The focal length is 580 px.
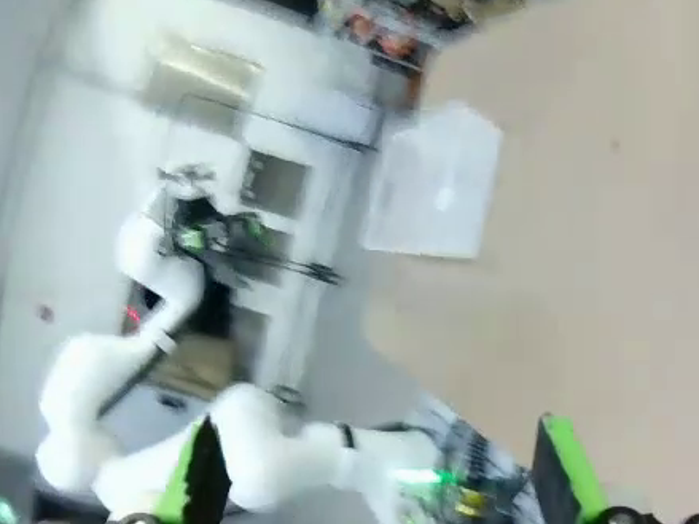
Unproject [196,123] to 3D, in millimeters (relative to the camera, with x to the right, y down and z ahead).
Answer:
(-1085, -974, 3900)

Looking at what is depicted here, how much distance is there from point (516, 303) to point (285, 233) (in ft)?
11.866

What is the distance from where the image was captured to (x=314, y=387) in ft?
13.495

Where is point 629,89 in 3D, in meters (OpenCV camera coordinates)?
(0.298, -0.184, 0.545)

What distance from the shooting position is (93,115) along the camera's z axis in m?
3.667

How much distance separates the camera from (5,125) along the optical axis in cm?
309.4

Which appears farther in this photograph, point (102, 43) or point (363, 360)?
point (102, 43)

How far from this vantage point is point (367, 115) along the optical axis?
161.23 inches

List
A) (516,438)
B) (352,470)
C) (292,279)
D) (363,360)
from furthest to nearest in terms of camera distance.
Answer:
(292,279) → (363,360) → (352,470) → (516,438)

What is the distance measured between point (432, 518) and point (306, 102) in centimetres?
352.5

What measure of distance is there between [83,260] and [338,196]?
1.914 metres

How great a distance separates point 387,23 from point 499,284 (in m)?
2.622

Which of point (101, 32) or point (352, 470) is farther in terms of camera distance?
point (101, 32)

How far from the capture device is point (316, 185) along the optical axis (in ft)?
13.833

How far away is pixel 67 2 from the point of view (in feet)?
11.257

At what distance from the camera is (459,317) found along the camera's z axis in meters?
0.791

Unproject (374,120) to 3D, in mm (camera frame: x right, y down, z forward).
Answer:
(182, -1033, 4113)

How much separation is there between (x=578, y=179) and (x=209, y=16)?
3871 millimetres

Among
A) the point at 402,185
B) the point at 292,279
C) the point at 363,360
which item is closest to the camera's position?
the point at 402,185

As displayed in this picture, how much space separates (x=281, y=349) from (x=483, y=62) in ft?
11.965

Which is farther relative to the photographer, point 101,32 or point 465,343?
point 101,32

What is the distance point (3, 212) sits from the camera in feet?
11.414

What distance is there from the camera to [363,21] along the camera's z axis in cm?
317.1
